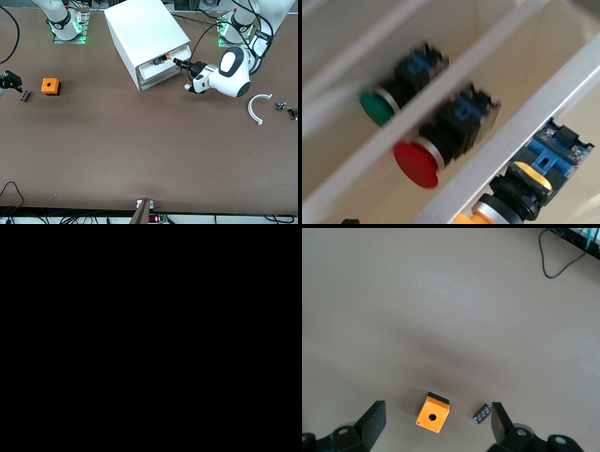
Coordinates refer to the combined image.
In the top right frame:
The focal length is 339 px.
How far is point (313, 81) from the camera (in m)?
0.239
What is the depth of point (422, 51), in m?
0.288
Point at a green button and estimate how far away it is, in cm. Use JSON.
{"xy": [376, 106], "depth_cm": 27.6}
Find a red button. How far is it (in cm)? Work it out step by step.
Location: (414, 162)
Opposite edges: (397, 143), (437, 183)
Span in pixels = sqrt((437 - 397)^2 + (183 - 143)^2) = 57 px
Real span ≈ 3.7 cm
Depth = focal length * real span / span in pixels = 339 * 3.7 / 57 = 22.0 cm
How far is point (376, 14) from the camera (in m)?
0.314
